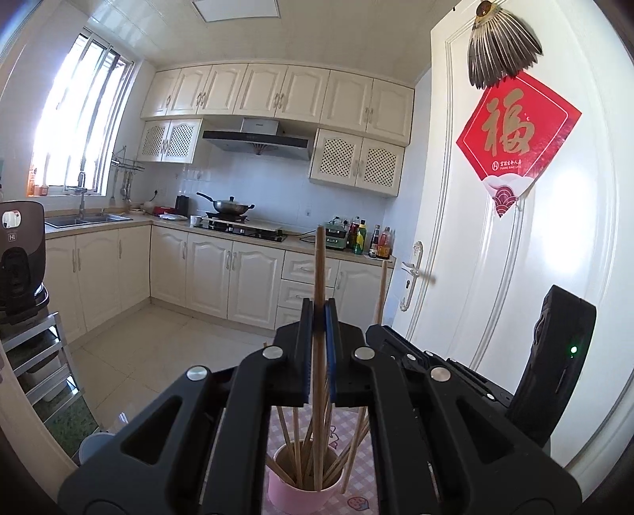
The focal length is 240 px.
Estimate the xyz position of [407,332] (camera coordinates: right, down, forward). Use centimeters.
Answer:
(30.0, 29.7, 75.6)

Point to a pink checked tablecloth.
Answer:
(357, 503)

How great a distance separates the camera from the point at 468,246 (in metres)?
0.552

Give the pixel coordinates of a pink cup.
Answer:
(301, 493)

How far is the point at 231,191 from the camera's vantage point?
2207 millimetres

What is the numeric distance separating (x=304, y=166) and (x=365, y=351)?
224.2 centimetres

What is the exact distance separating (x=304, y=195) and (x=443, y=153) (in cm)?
163.2

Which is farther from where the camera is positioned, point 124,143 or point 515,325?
point 124,143

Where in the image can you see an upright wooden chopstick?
[319,269]

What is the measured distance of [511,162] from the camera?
0.402m

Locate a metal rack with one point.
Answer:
[31,361]

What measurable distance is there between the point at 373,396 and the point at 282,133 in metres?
2.225

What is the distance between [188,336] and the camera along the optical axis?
1534 millimetres

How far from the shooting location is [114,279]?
1.298m

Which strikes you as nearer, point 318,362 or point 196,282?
point 318,362

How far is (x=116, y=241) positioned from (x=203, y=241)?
27.50 inches

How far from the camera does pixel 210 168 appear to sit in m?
2.184

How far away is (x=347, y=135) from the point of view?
1879 millimetres

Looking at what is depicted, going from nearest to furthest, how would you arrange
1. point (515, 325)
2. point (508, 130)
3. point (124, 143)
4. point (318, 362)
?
point (318, 362), point (515, 325), point (508, 130), point (124, 143)

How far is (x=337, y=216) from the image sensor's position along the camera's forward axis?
2244 mm

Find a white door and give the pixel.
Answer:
[515,277]

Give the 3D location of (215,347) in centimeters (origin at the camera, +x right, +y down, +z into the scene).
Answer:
(-73.3, 73.0, 151.9)
